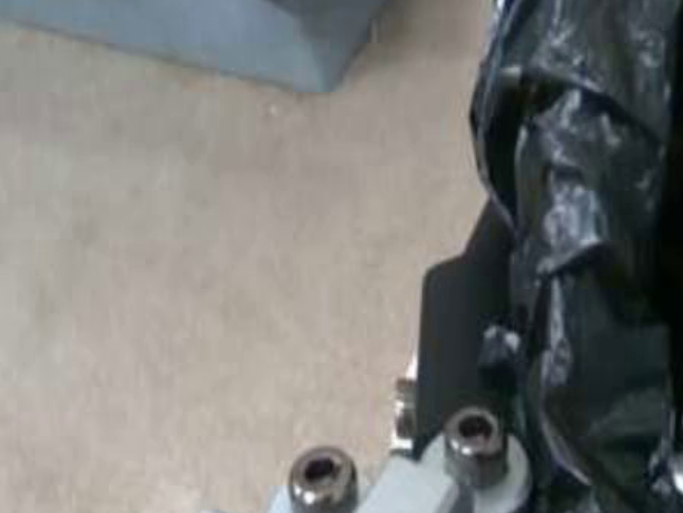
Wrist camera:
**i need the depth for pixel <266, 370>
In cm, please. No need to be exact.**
64 cm

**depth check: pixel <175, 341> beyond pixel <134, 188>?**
No

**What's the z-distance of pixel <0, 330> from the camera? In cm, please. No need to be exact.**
81 cm

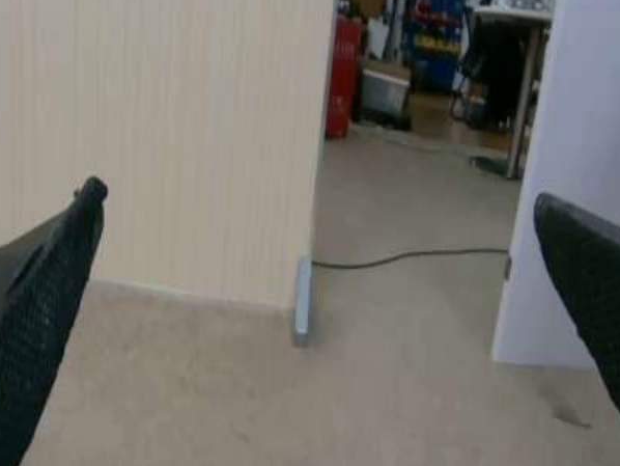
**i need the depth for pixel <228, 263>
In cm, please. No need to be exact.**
117 cm

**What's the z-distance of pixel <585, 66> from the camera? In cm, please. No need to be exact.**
104 cm

